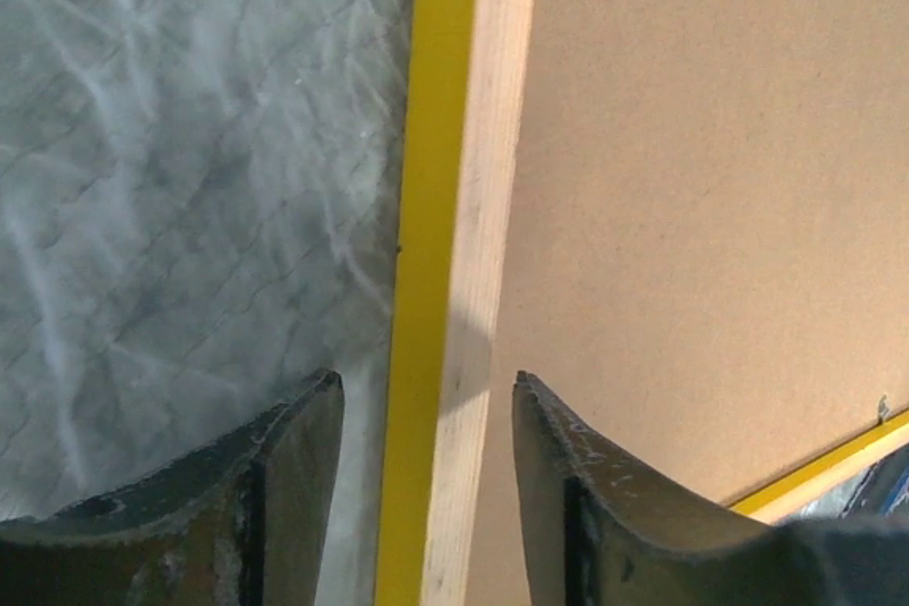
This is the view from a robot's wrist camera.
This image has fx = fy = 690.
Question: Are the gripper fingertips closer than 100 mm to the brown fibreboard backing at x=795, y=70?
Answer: no

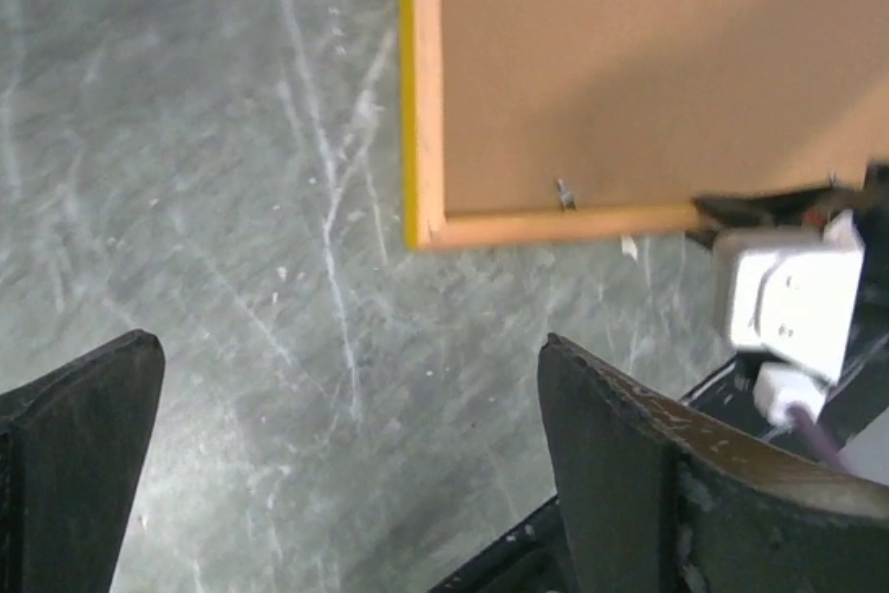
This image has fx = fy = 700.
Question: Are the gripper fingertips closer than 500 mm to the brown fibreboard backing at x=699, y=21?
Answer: yes

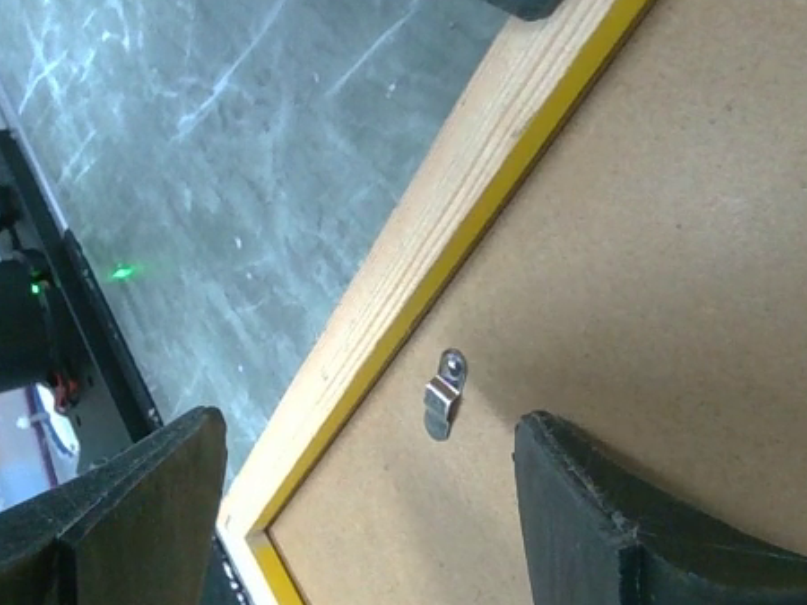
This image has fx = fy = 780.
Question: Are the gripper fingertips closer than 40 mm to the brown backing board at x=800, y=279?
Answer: no

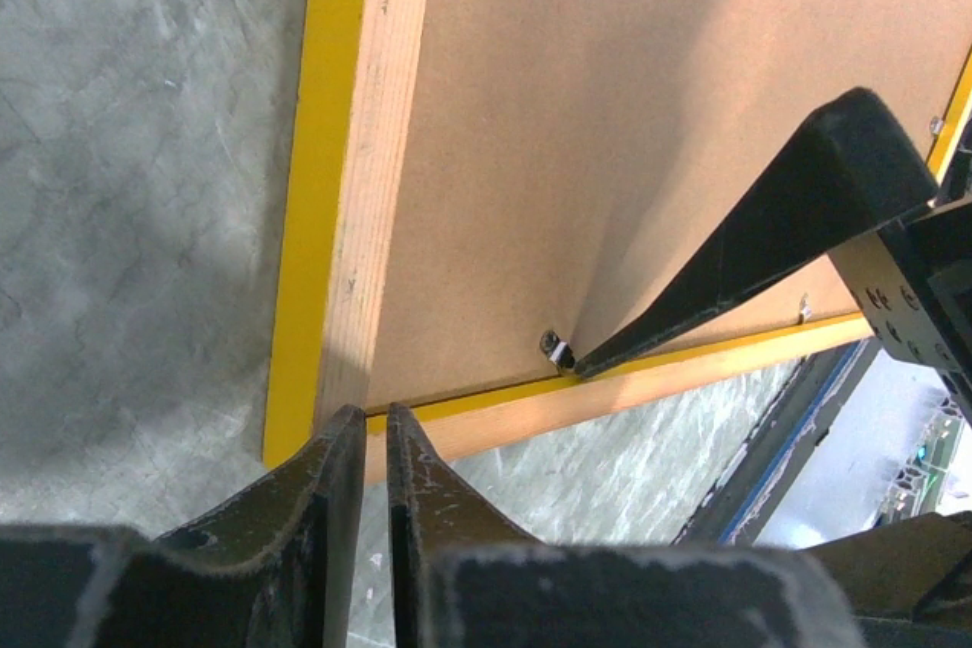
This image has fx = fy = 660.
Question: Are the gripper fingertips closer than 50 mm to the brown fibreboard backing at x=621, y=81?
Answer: no

